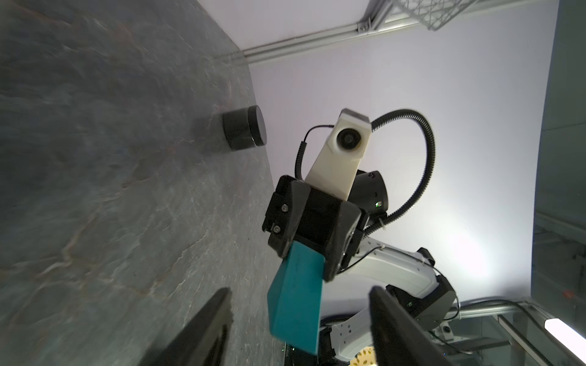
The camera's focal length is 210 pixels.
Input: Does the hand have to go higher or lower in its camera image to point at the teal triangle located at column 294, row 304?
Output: down
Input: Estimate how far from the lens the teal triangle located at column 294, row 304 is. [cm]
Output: approx. 11.5cm
